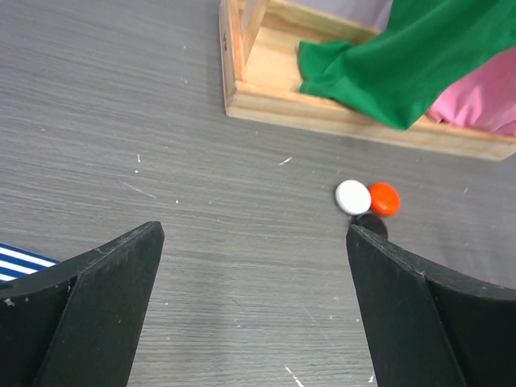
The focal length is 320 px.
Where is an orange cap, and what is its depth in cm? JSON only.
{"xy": [385, 201], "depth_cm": 42.7}
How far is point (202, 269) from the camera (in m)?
0.32
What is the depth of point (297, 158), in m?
0.43
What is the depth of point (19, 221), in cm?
28.2
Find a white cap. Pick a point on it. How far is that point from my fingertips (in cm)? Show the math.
Where the fingertips would meet: pixel (253, 230), depth ≈ 14.9 cm
White cap: pixel (351, 193), depth ≈ 41.8 cm
Ahead = object depth - fingertip depth = 41.8 - 14.9 = 26.9 cm
Right of the fingertips ≈ 12.6 cm
Down from the fingertips ≈ -1.8 cm
Total distance = √(ahead² + right² + down²) = √(26.9² + 12.6² + (-1.8)²) = 29.8 cm
